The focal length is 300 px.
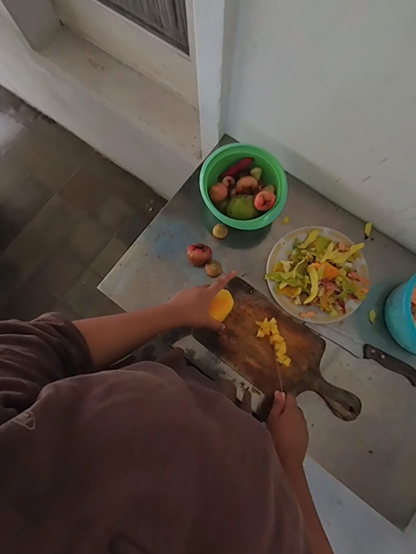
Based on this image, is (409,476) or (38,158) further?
(38,158)

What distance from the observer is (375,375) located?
25.07 inches

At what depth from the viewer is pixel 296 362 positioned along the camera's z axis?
2.072 ft

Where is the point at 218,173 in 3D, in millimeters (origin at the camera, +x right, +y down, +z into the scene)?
(25, -243, 695)

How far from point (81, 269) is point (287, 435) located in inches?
53.12

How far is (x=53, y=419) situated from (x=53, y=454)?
0.078 ft

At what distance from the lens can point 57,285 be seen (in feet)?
4.998

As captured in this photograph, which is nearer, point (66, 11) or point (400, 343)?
point (400, 343)

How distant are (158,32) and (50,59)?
44.8 cm

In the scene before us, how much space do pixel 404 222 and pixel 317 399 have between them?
0.416m

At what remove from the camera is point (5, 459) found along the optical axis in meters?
0.164

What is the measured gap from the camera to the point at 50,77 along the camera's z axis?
4.305 ft

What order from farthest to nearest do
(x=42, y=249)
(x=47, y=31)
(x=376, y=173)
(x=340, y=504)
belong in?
(x=42, y=249)
(x=47, y=31)
(x=340, y=504)
(x=376, y=173)

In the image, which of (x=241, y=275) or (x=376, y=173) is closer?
(x=376, y=173)

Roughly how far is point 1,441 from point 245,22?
0.628 metres

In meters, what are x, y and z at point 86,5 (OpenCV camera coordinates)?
(-0.362, -0.811, 0.884)

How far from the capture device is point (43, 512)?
156mm

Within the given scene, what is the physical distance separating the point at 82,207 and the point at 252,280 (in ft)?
4.064

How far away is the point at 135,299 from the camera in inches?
27.30

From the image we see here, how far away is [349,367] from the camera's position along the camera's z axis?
64.1cm

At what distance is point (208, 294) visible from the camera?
58.8 centimetres

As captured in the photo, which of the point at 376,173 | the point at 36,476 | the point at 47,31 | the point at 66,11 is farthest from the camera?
the point at 47,31

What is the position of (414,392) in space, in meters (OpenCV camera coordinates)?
(0.432, 0.243, 0.620)
